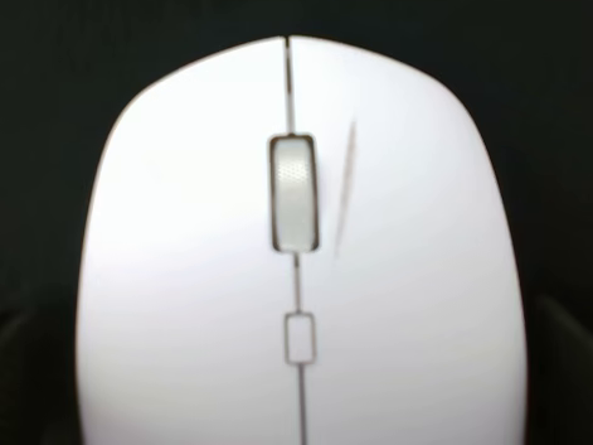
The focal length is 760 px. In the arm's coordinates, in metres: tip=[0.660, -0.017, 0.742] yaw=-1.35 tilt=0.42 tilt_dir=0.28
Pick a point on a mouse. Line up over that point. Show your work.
Mouse: pixel (299, 270)
Where the gripper would land: (278, 334)
Offset right in the picture ≈ 0.002 m
Offset up in the picture ≈ 0.013 m
Picture right, in the arm's axes = (cos(yaw), sin(yaw)) = (cos(-1.35), sin(-1.35)) = (0.219, -0.976)
Picture up, in the arm's axes = (-sin(yaw), cos(yaw)) = (0.976, 0.219)
Move = offset right × picture right + offset up × picture up = 0.002 × (0.219, -0.976) + 0.013 × (0.976, 0.219) = (0.013, 0.001) m
New position = tip + move = (0.660, -0.017) + (0.013, 0.001) = (0.673, -0.016) m
Length of the move = √(0.013² + 0.001²) = 0.013 m
Lined up already (within 0.02 m)? 0.013 < 0.02, so yes
